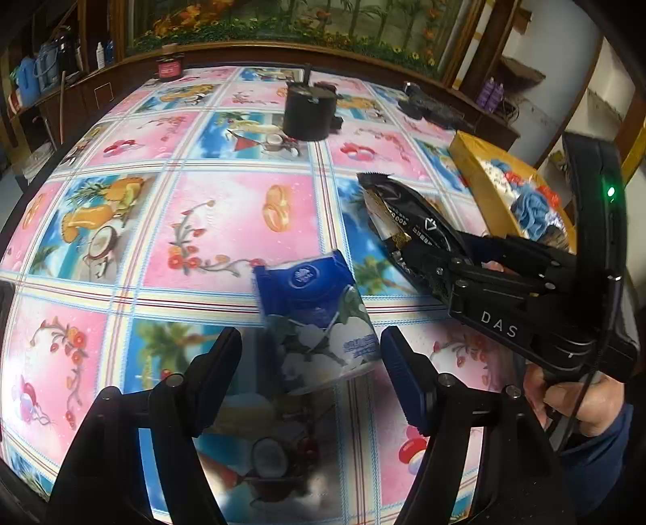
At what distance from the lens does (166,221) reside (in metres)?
0.170

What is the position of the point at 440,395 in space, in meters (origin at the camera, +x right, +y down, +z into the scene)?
(0.043, 0.042, 0.066)

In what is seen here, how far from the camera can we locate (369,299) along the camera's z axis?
0.165m

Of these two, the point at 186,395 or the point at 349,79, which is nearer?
the point at 186,395

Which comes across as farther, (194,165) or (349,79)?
(349,79)

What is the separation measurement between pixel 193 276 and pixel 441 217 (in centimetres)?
17.3

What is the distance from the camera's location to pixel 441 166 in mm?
295

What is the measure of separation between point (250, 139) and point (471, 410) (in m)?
0.286

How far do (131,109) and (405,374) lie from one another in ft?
1.571

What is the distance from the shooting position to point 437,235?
0.154 meters

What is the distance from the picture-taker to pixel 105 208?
164mm

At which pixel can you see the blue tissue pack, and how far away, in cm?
(315, 311), 12.5 cm

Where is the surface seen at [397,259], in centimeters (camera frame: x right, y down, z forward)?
(6.5, -0.4, 17.9)

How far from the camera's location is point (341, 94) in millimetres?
382

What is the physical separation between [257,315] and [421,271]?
11.2cm

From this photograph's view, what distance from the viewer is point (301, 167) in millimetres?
228

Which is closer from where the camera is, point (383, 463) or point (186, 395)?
point (186, 395)

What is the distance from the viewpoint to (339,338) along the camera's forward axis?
11.8 centimetres
